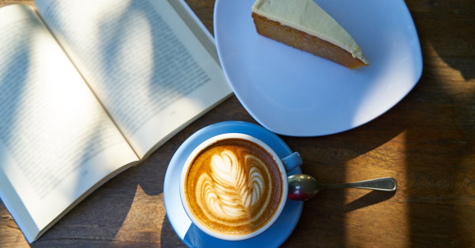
The cappuccino at (x=233, y=187) has a width of 9.6 cm.
The real width of the white ceramic rim at (x=211, y=143) is roughly 10.5 cm.
The real-world width of the blue saucer at (x=178, y=209) is close to 14.7 cm.
A ruler laid along the cake crust at (x=304, y=41) would read about 13.8 cm.
